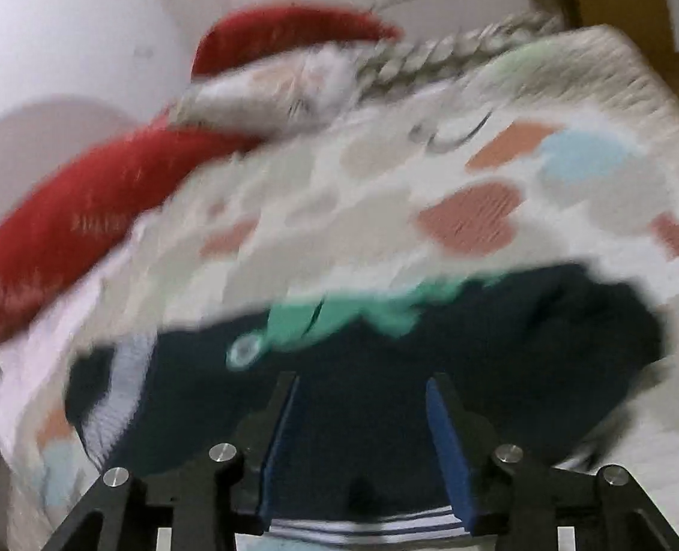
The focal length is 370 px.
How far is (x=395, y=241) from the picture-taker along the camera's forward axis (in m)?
0.291

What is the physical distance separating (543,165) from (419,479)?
269mm

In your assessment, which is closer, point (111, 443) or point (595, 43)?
point (111, 443)

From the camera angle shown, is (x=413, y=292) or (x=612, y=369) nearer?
(x=612, y=369)

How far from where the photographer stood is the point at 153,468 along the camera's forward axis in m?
0.187

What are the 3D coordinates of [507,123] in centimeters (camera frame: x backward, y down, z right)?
(-36.1, -17.5, 18.7)

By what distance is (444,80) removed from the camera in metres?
0.587

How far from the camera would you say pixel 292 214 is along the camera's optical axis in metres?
0.418

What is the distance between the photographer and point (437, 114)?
1.534ft

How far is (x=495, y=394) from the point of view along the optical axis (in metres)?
0.143

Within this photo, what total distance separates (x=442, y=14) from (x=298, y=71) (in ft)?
4.628

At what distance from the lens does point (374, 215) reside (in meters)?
0.334

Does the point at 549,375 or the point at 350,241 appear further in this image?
the point at 350,241

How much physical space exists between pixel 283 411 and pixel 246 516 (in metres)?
0.036

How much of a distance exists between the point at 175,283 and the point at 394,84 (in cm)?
51.3

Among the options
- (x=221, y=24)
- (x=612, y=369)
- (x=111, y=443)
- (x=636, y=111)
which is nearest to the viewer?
(x=612, y=369)

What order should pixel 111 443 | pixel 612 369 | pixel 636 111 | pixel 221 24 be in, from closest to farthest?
pixel 612 369 < pixel 111 443 < pixel 636 111 < pixel 221 24

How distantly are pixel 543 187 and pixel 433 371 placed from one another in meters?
0.189

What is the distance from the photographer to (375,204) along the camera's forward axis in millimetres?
351

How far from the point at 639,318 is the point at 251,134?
787mm

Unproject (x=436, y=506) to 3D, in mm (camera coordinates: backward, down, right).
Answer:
(-123, 92, 38)

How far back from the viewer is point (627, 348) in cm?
12.2

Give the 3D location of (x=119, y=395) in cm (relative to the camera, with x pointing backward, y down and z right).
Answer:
(-25.0, 9.5, -18.1)
